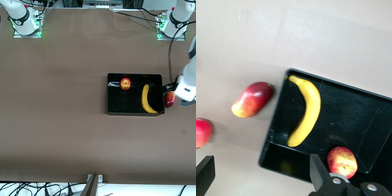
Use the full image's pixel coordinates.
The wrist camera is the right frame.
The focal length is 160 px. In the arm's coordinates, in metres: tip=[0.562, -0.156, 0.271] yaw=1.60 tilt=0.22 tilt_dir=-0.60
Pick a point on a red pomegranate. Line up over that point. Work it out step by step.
Red pomegranate: at (196, 132)
Where the gripper would land: (282, 93)
Offset right in the picture ~ -0.226 m
Offset up in the picture ~ -0.092 m
Picture right, in the arm's axes = (cos(yaw), sin(yaw)) = (cos(1.60), sin(1.60)) = (-0.029, 1.000)
Picture up, in the arm's axes = (-sin(yaw), cos(yaw)) = (-1.000, -0.029)
Move = offset right * picture right + offset up * picture up = -0.226 * (-0.029, 1.000) + (-0.092) * (-1.000, -0.029) = (0.099, -0.223) m
Goal = tip + move = (0.562, -0.156) + (0.099, -0.223) = (0.661, -0.379) m
Length of the move = sqrt(0.099**2 + (-0.223)**2) = 0.244 m
Lined up before moving (within 0.02 m)? 0.244 >= 0.02, so no
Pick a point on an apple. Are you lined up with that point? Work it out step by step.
Apple: at (341, 161)
Where the gripper would land: (282, 93)
Offset right in the picture ~ 0.146 m
Offset up in the picture ~ -0.152 m
Picture right, in the arm's axes = (cos(yaw), sin(yaw)) = (cos(1.60), sin(1.60)) = (-0.029, 1.000)
Picture up, in the arm's axes = (-sin(yaw), cos(yaw)) = (-1.000, -0.029)
Move = offset right * picture right + offset up * picture up = 0.146 * (-0.029, 1.000) + (-0.152) * (-1.000, -0.029) = (0.148, 0.150) m
Goal = tip + move = (0.562, -0.156) + (0.148, 0.150) = (0.710, -0.006) m
Length of the move = sqrt(0.148**2 + 0.150**2) = 0.211 m
Lined up (within 0.02 m)? 0.211 >= 0.02, so no
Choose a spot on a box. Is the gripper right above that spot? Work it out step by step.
Box: at (358, 116)
Where the gripper would land: (282, 93)
Offset right in the picture ~ 0.195 m
Offset up in the picture ~ -0.060 m
Picture right, in the arm's axes = (cos(yaw), sin(yaw)) = (cos(1.60), sin(1.60)) = (-0.029, 1.000)
Picture up, in the arm's axes = (-sin(yaw), cos(yaw)) = (-1.000, -0.029)
Move = offset right * picture right + offset up * picture up = 0.195 * (-0.029, 1.000) + (-0.060) * (-1.000, -0.029) = (0.054, 0.197) m
Goal = tip + move = (0.562, -0.156) + (0.054, 0.197) = (0.616, 0.041) m
Length of the move = sqrt(0.054**2 + 0.197**2) = 0.204 m
Lined up (within 0.02 m)? 0.204 >= 0.02, so no
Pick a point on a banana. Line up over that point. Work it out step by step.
Banana: at (307, 109)
Where the gripper would land: (282, 93)
Offset right in the picture ~ 0.061 m
Offset up in the picture ~ -0.030 m
Picture right, in the arm's axes = (cos(yaw), sin(yaw)) = (cos(1.60), sin(1.60)) = (-0.029, 1.000)
Picture up, in the arm's axes = (-sin(yaw), cos(yaw)) = (-1.000, -0.029)
Move = offset right * picture right + offset up * picture up = 0.061 * (-0.029, 1.000) + (-0.030) * (-1.000, -0.029) = (0.028, 0.062) m
Goal = tip + move = (0.562, -0.156) + (0.028, 0.062) = (0.590, -0.094) m
Length of the move = sqrt(0.028**2 + 0.062**2) = 0.068 m
Lined up before moving (within 0.02 m)? 0.068 >= 0.02, so no
